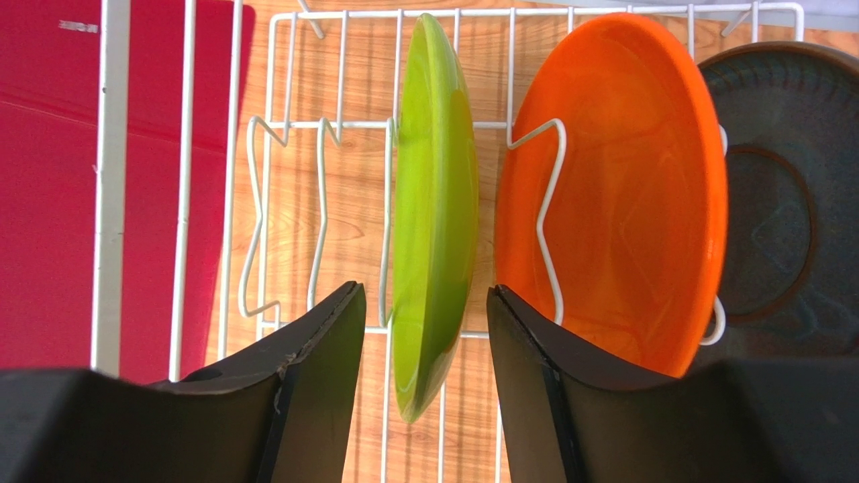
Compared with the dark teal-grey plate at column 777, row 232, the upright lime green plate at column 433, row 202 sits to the left in the photo.
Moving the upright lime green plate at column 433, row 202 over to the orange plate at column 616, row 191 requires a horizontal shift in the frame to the right.
